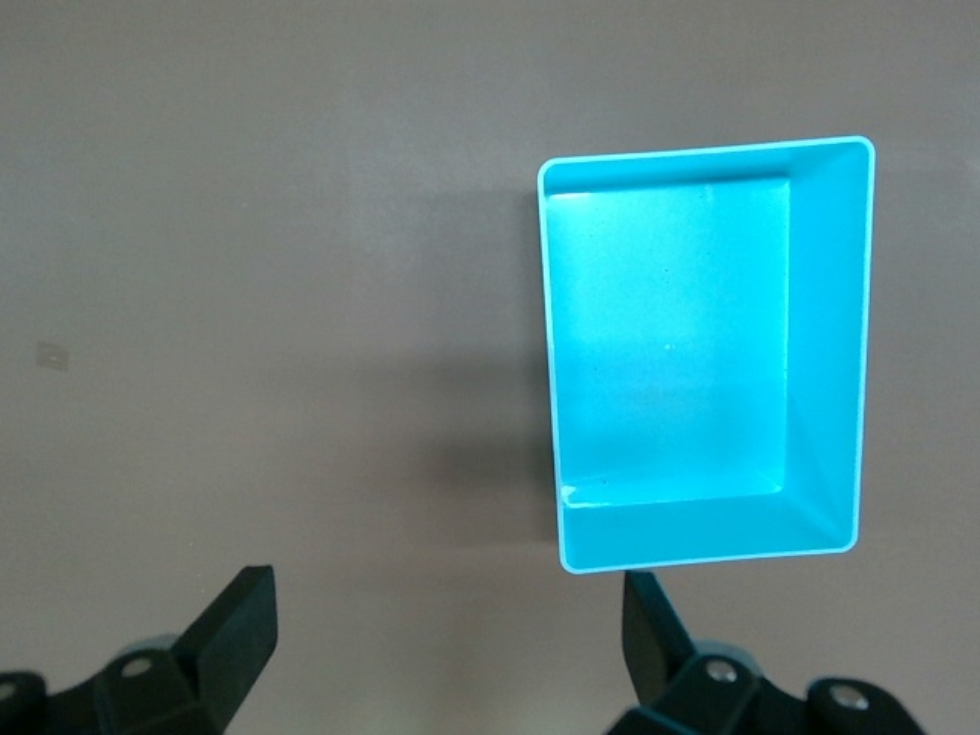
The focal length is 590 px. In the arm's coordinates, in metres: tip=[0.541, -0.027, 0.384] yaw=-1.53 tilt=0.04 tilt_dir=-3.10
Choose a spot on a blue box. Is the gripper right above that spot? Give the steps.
Blue box: at (709, 268)
Where the gripper would land: (477, 369)
Error right in the picture ≈ 0.210 m
Error up in the picture ≈ 0.090 m
Picture right, in the arm's axes = (cos(yaw), sin(yaw)) = (cos(-1.53), sin(-1.53)) = (0.041, -0.999)
Picture up, in the arm's axes = (-sin(yaw), cos(yaw)) = (0.999, 0.041)
Move = error right × picture right + error up × picture up = 0.210 × (0.041, -0.999) + 0.090 × (0.999, 0.041) = (0.099, -0.206) m
Target = tip + move = (0.541, -0.027) + (0.099, -0.206) = (0.640, -0.233) m
Distance to move = √(0.099² + (-0.206)²) = 0.229 m
Lined up (within 0.02 m)? 0.229 ≥ 0.02, so no
